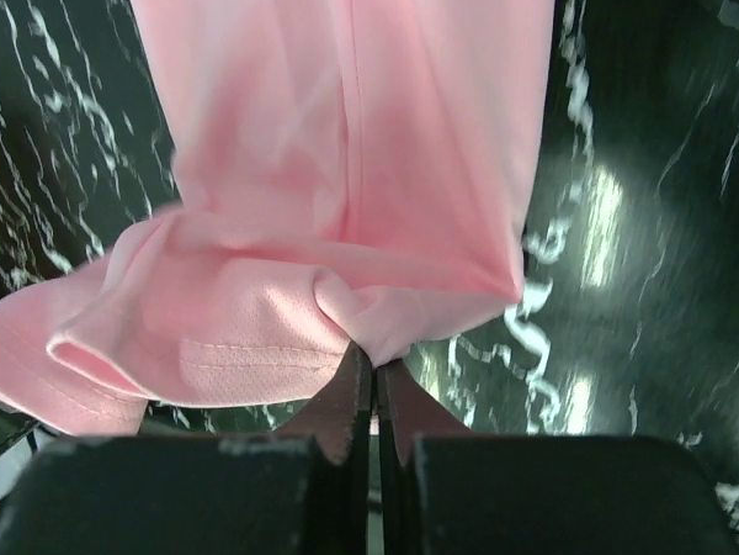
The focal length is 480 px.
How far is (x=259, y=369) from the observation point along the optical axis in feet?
0.506

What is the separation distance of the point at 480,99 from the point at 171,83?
0.169 meters

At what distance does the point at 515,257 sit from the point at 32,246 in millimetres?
415

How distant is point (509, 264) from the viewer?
218 millimetres

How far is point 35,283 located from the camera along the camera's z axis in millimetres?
455

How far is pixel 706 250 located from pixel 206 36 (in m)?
0.256

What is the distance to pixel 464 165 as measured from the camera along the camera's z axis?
215 mm

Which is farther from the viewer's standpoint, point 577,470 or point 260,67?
point 260,67

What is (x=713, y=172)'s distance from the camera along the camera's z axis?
0.625 feet

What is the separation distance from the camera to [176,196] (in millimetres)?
321

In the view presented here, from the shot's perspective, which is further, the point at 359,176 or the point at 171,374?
the point at 359,176

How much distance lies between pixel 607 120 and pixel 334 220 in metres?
0.129

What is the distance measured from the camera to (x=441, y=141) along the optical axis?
0.711 feet

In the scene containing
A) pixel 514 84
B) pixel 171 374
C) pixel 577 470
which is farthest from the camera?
pixel 514 84

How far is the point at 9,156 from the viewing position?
0.372m

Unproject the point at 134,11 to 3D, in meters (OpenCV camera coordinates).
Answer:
(-0.123, -0.139, 0.256)

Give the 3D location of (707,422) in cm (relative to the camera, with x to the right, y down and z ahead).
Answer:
(17.8, 7.6, 24.5)

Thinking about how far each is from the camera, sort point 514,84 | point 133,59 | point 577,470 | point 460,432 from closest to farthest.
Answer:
point 577,470, point 460,432, point 514,84, point 133,59

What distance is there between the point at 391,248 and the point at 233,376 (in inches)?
4.31

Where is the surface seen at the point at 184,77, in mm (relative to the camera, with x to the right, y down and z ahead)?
(-98, -106, 258)

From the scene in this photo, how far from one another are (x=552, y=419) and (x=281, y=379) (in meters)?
0.199

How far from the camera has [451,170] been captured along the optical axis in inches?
8.63

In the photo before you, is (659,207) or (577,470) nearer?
(577,470)
